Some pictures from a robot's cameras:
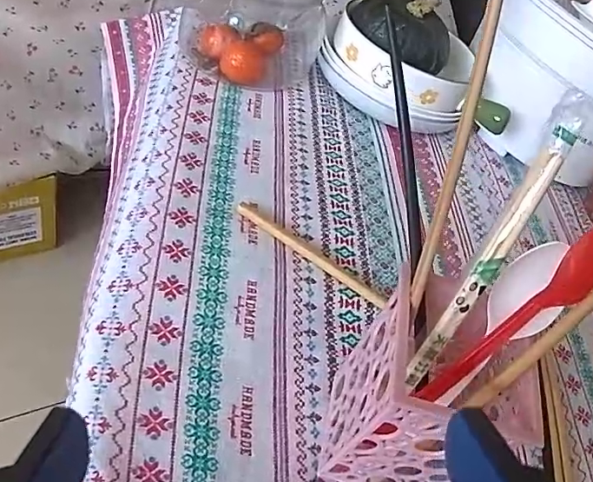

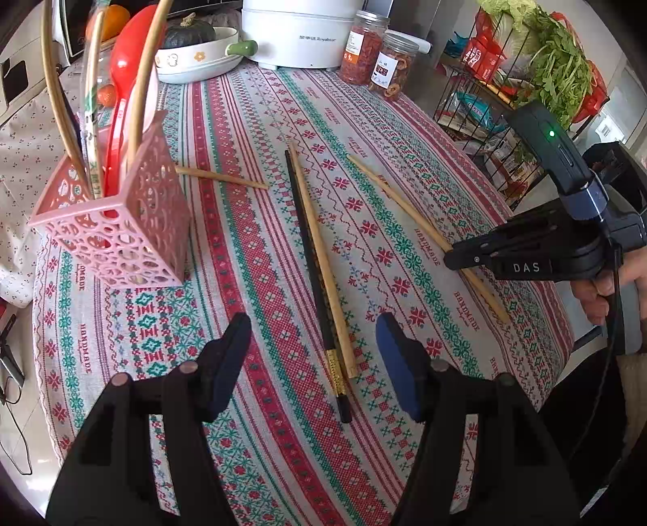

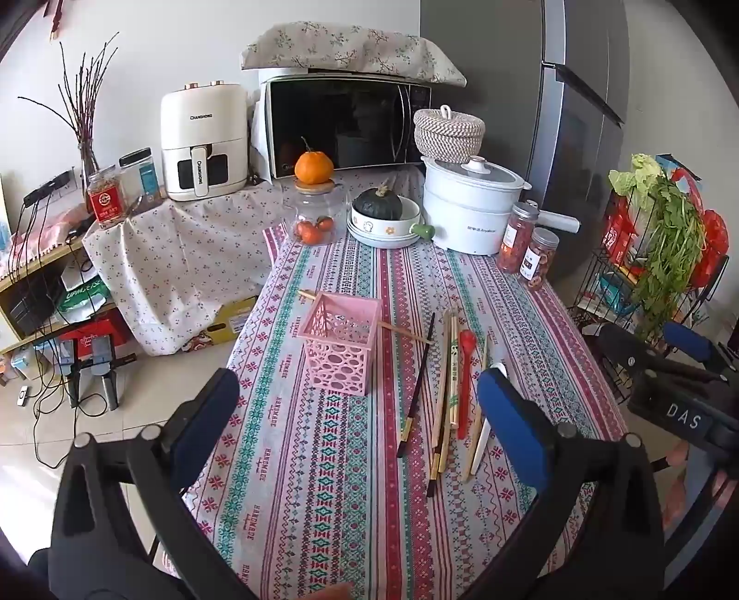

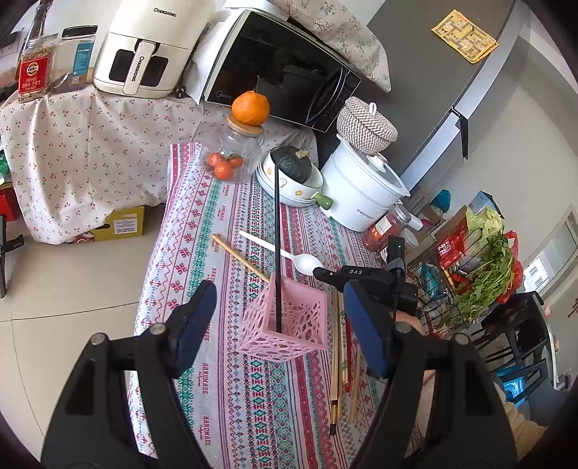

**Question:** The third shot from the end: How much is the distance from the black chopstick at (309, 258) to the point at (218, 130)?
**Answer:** Estimated: 19.5cm.

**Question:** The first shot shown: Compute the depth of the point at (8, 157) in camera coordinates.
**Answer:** The point at (8, 157) sits about 54.4cm away.

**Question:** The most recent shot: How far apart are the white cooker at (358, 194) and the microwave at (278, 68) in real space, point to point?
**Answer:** Close to 37.2cm.

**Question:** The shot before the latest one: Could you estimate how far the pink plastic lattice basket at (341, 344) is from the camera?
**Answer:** The camera is 27.6cm from the pink plastic lattice basket at (341, 344).

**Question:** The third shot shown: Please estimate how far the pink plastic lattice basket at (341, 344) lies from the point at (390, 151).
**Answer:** The distance is about 63.4cm.

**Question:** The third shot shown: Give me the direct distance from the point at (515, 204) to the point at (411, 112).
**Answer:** About 39.1cm, straight-line.

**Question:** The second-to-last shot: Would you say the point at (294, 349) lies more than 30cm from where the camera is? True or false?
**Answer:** true

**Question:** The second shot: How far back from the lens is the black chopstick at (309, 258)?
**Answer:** I'd estimate 18.8cm.

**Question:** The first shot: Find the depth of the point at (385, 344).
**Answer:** The point at (385, 344) sits about 23.2cm away.

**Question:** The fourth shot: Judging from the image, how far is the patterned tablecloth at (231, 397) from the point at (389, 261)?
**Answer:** 28.1cm

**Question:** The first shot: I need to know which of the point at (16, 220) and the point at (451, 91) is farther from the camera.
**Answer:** That would be the point at (16, 220).

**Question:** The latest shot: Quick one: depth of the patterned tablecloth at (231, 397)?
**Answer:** Estimated at 20.6cm.

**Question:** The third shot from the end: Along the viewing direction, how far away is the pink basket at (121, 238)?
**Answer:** I'd estimate 10.3cm.

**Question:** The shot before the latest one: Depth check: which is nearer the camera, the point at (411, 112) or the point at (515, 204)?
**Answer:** The point at (515, 204), by the look of it.

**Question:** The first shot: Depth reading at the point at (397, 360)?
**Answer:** About 20.7cm from the camera.

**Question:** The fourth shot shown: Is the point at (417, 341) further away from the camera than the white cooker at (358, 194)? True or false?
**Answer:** false

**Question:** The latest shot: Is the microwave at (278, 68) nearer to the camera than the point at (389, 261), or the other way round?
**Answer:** Should be the point at (389, 261).

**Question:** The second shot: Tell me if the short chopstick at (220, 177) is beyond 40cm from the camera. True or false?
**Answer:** false

